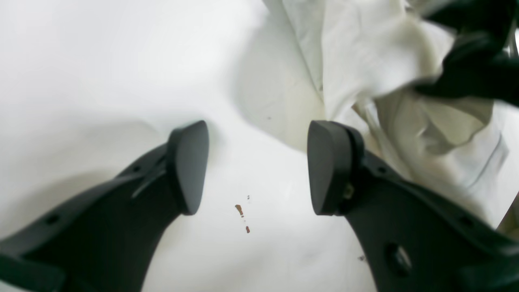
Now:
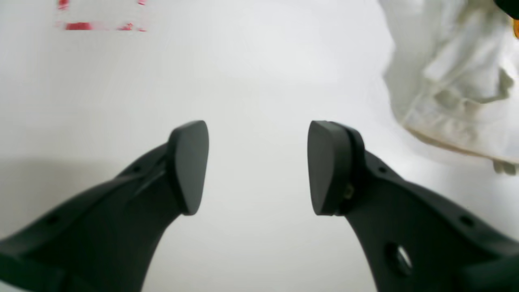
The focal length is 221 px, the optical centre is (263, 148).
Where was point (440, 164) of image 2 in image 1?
hidden
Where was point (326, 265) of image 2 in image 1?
out of view
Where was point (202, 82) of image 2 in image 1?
out of view
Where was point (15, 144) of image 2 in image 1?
out of view
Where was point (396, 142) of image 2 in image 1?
[273, 170]
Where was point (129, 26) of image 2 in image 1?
out of view
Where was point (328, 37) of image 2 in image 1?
[128, 42]
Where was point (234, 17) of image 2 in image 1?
out of view
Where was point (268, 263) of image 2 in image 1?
out of view
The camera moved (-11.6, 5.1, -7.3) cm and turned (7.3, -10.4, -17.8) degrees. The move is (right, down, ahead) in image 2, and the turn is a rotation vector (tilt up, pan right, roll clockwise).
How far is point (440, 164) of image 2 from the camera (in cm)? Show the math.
Match in image 1: hidden, so can't triangulate
Depth ≈ 24.4 cm
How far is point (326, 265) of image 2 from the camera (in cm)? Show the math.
Match in image 1: out of view, so can't triangulate
Depth ≈ 21.0 cm
